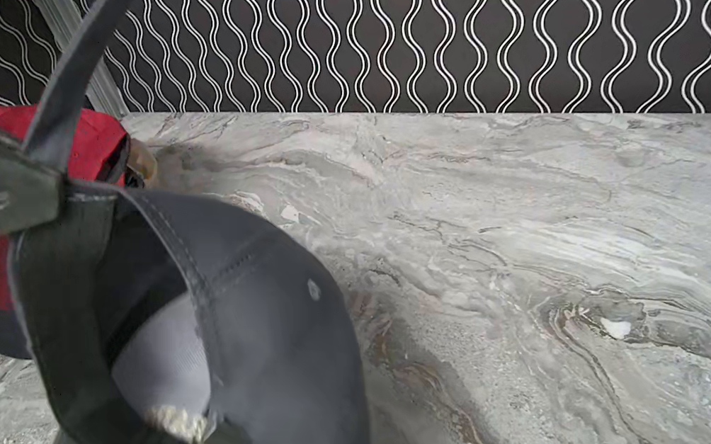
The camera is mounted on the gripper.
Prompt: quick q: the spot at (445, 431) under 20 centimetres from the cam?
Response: no

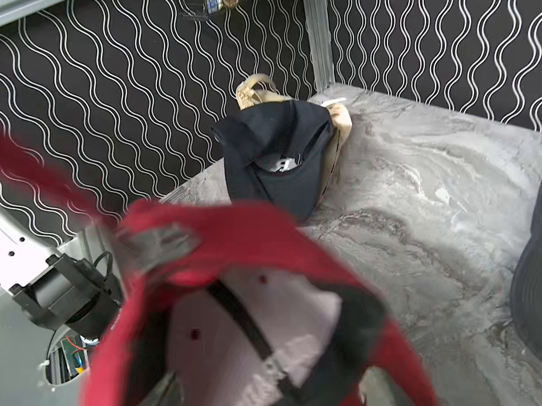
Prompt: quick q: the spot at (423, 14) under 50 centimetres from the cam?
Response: no

